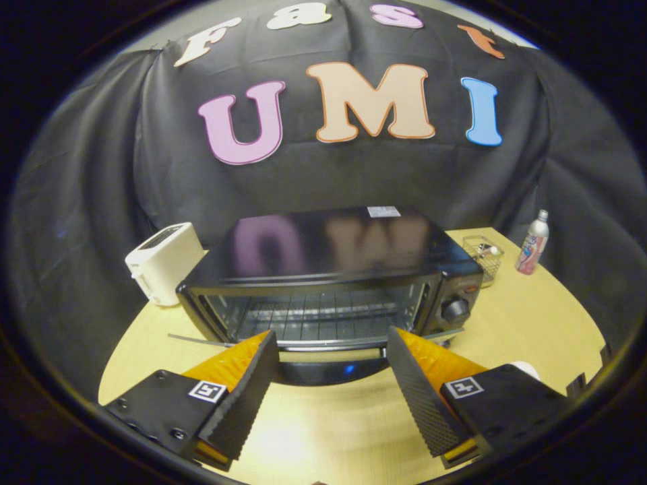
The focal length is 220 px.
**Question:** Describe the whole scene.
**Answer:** A fisheye view shows a black toaster oven on a light wood table, with a white appliance on the left and a small wire basket and a spray-style bottle on the right. Black fabric hangs behind it with colorful letters reading "Fast UMI". Two gripper fingers with orange parts and square markers reach in from the bottom.

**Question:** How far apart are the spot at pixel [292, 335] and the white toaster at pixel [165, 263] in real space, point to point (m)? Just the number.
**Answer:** 0.356

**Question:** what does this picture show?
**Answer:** A two-fingered gripper in front of a black toaster oven on a wooden table, with a black curtain with big letters behind.

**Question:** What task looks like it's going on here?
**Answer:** The gripper seems to be opening or closing the toaster oven's door.

